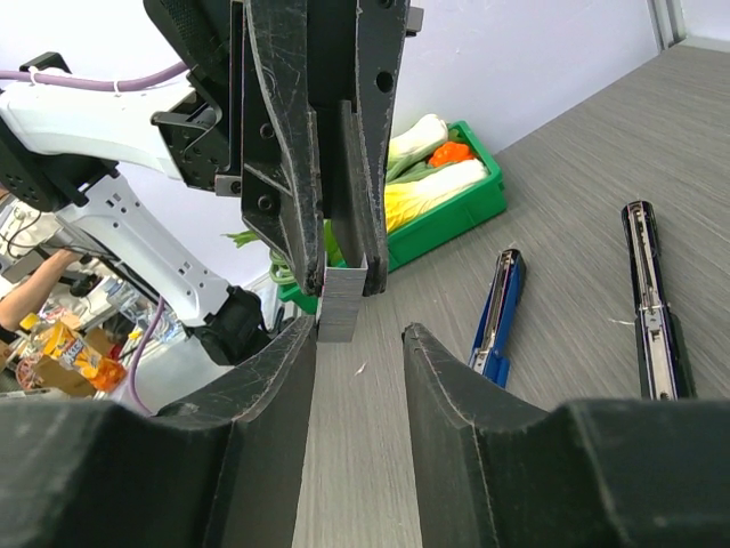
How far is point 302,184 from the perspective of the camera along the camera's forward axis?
0.473ft

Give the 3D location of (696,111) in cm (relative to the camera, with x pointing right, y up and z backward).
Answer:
(39.9, 19.6, -53.5)

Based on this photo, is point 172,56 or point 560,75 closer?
point 172,56

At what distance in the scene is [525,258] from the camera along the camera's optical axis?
52.5 cm

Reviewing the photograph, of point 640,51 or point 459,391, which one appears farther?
point 640,51

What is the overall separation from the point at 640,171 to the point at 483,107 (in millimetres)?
318

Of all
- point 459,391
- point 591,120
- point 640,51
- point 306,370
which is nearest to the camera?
point 459,391

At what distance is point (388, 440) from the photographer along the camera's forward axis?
0.451 m

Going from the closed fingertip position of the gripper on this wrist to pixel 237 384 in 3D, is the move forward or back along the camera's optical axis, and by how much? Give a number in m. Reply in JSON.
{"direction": "back", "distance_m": 0.061}

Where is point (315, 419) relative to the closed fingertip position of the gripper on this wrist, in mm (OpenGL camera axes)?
(-59, -156, -384)

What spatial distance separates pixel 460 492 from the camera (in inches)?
2.38

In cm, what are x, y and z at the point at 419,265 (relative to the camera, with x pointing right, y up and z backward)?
(7.5, 1.2, -64.0)

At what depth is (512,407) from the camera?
75 mm

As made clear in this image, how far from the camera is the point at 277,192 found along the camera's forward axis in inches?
7.61

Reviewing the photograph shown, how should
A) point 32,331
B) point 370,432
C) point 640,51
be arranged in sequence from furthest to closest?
point 32,331
point 640,51
point 370,432

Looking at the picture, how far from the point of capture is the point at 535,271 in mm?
501

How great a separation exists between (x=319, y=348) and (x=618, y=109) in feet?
1.791

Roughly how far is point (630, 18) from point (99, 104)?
2.520 ft

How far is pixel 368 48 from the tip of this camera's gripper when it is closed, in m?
0.102

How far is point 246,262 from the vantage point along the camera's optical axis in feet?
2.985

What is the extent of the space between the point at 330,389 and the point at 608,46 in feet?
2.280

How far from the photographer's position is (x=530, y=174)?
0.642 metres

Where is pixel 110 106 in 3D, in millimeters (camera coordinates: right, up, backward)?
(-195, 127, -336)

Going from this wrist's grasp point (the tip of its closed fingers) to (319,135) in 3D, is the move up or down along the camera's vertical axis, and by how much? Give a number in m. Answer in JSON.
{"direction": "up", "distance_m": 0.073}

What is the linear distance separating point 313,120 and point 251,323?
1.538 ft

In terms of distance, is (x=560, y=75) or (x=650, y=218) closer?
(x=650, y=218)

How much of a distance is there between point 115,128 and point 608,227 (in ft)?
1.583
